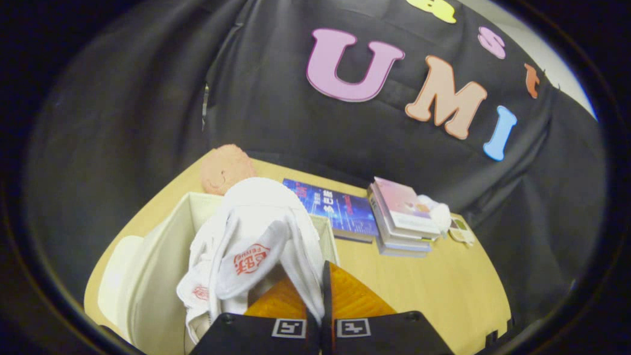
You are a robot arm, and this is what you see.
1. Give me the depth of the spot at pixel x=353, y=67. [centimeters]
58.9
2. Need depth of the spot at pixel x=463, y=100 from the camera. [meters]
0.592
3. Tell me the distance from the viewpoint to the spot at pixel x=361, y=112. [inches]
26.7
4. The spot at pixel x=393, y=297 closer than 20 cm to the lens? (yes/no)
no
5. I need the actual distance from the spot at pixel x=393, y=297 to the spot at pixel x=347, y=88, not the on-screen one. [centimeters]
72.6
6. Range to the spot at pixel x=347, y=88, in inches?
25.0
